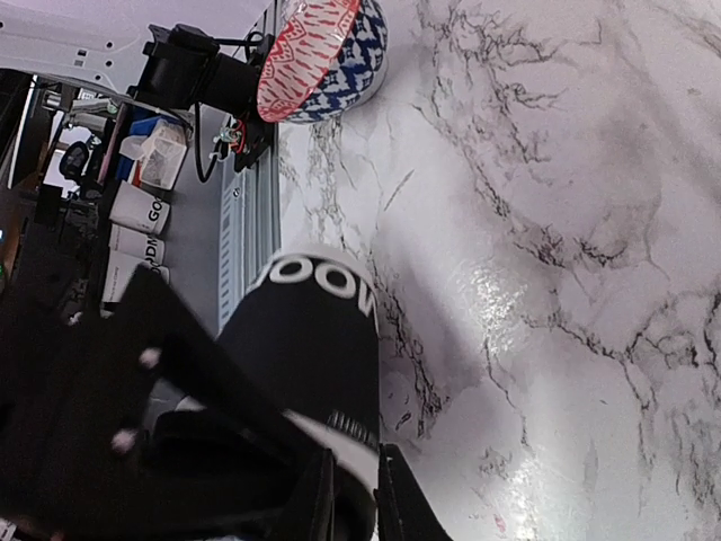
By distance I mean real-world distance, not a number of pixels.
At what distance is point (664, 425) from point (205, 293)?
1.394 ft

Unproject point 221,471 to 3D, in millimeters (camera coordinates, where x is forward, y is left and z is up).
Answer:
(83, 32, -50)

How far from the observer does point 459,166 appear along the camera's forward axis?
0.185 m

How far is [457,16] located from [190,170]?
1.704ft

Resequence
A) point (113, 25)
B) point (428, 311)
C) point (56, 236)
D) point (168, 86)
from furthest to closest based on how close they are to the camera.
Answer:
point (56, 236) → point (168, 86) → point (113, 25) → point (428, 311)

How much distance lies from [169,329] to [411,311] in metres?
0.130

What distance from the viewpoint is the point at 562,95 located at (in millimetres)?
145

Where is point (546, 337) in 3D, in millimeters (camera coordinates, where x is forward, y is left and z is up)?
(137, -76, -27)

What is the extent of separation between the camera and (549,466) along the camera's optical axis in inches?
4.84

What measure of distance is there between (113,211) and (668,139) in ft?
2.322

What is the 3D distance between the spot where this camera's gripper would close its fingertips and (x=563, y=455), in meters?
0.085

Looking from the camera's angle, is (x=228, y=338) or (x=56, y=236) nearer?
(x=228, y=338)

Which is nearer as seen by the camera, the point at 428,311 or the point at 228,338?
the point at 228,338

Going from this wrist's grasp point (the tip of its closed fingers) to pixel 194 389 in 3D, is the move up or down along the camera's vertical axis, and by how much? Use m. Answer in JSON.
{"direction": "up", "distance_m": 0.020}

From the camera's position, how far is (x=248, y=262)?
34.7 centimetres

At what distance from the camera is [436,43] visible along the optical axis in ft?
0.696

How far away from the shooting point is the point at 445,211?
188 millimetres

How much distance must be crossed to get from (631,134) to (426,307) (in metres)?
0.122

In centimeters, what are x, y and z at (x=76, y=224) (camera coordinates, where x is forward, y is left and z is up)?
(276.9, 238.0, 37.8)

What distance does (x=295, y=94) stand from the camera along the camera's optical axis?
27.6cm

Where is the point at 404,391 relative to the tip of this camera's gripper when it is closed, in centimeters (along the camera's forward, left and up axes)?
(9.2, -2.6, -0.9)

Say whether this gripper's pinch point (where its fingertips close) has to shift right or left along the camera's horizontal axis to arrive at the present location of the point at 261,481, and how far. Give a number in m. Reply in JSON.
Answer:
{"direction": "left", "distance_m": 0.023}

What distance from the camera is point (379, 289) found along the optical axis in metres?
0.213

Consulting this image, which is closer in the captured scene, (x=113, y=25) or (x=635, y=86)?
(x=635, y=86)

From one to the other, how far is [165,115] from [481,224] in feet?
2.369

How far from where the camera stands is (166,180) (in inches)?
26.47

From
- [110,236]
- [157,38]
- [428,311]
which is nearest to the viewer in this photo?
[428,311]
